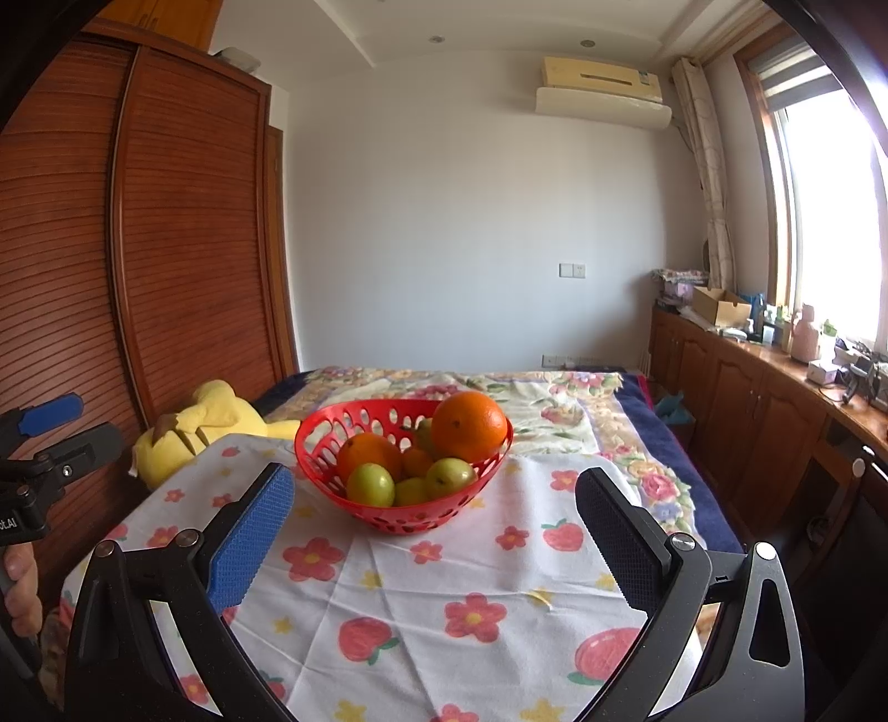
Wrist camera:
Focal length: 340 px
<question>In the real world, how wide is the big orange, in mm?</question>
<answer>77 millimeters.</answer>
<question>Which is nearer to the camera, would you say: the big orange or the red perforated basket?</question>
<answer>The big orange.</answer>
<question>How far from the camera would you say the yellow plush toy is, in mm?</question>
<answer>698 millimeters.</answer>
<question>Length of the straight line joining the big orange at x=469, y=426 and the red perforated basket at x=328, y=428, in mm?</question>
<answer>199 millimeters.</answer>
